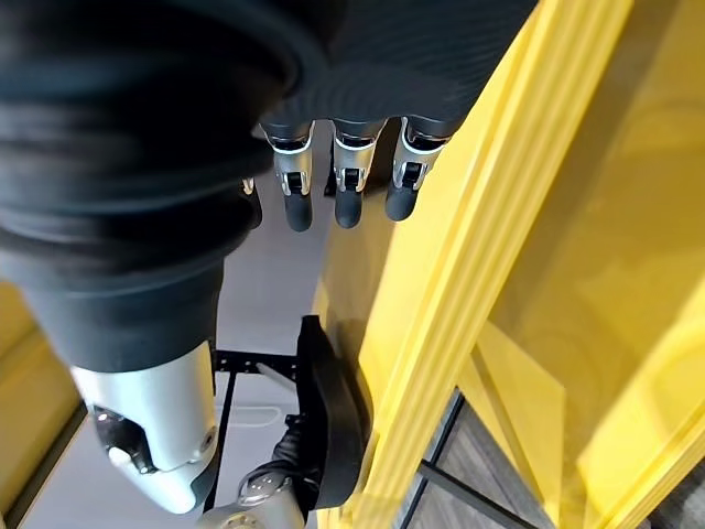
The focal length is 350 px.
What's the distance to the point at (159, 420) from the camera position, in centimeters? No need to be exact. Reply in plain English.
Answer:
The point at (159, 420) sits 8cm from the camera.
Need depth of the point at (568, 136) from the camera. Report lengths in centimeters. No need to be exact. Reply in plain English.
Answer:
The camera is separated from the point at (568, 136) by 18cm.
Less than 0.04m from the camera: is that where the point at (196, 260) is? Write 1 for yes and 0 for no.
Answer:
0
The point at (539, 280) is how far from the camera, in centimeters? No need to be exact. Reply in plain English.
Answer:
The distance between the lens and the point at (539, 280) is 50cm.
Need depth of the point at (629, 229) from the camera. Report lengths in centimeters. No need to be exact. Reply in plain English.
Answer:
The depth of the point at (629, 229) is 39cm.
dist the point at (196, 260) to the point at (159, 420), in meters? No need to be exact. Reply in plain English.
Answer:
The actual distance between the point at (196, 260) and the point at (159, 420) is close to 0.04m.
